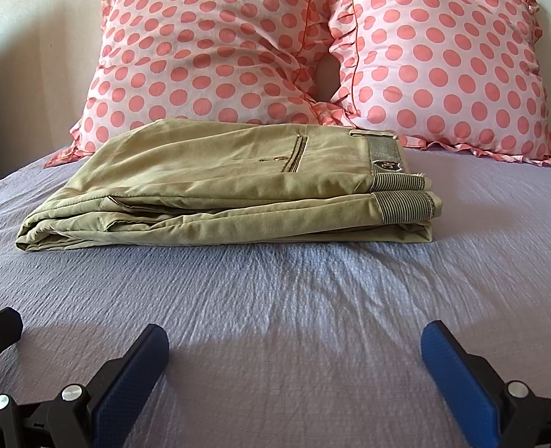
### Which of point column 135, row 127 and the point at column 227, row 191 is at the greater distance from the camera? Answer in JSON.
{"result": "point column 135, row 127"}

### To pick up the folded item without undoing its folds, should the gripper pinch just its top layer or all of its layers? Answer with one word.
All

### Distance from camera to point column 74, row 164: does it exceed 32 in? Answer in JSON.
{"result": false}

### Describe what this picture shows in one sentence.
A folded olive-green garment with ribbed trim lies on a grayish-lilac sheet in front of two pale pillows with coral pink dots, with gripper fingers visible at the bottom.

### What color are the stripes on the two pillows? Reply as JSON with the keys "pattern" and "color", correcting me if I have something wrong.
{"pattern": "polka dots, not stripes", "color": "coral pink dots on a pale background"}

